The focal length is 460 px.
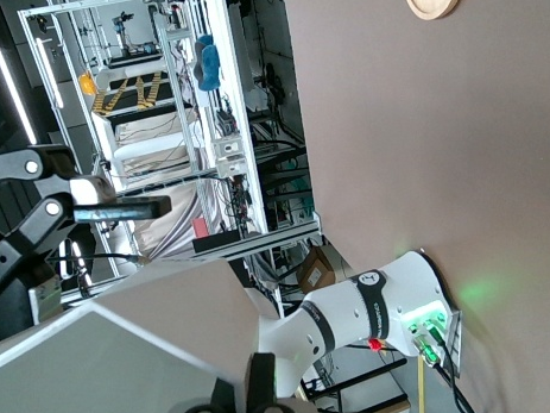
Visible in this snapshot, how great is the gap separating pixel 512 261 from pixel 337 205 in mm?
696

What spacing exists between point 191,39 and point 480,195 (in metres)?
2.600

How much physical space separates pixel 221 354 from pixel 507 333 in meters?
0.684

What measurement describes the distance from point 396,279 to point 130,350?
72.8 cm

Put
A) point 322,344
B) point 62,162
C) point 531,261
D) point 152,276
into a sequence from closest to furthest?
point 152,276 → point 62,162 → point 531,261 → point 322,344

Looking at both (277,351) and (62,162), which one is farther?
(277,351)

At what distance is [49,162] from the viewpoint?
0.266 meters

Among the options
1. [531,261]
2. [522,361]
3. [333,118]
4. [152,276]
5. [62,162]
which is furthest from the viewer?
[333,118]

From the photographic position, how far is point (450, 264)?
80.4 cm

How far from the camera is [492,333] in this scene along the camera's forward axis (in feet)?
2.407

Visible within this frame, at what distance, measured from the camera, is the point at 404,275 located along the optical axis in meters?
0.850

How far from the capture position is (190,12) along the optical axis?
108.51 inches

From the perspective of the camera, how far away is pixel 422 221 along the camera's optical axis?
86.2cm

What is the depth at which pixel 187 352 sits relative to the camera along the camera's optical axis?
137 mm

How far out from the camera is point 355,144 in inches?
42.33

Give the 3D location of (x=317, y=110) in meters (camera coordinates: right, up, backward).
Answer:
(0.118, 0.264, -1.262)

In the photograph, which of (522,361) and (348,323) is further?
(348,323)

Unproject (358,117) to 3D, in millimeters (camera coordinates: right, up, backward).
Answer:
(184, 197, -1018)

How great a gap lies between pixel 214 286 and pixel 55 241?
0.486ft

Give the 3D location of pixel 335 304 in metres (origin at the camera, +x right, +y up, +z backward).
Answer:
(0.108, -0.174, -0.817)

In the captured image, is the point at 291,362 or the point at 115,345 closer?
the point at 115,345

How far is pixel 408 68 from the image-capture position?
2.506 ft

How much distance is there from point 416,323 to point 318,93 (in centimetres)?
65.6
